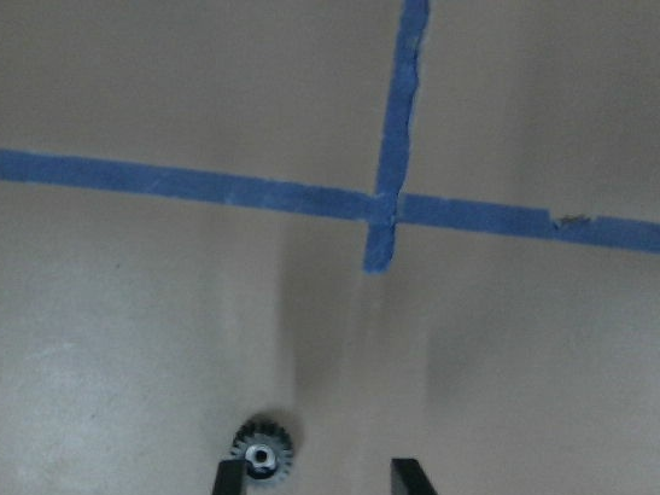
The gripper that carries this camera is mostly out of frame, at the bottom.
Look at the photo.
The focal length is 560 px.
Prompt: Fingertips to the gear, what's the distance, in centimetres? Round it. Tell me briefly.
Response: Around 4 centimetres to the gear.

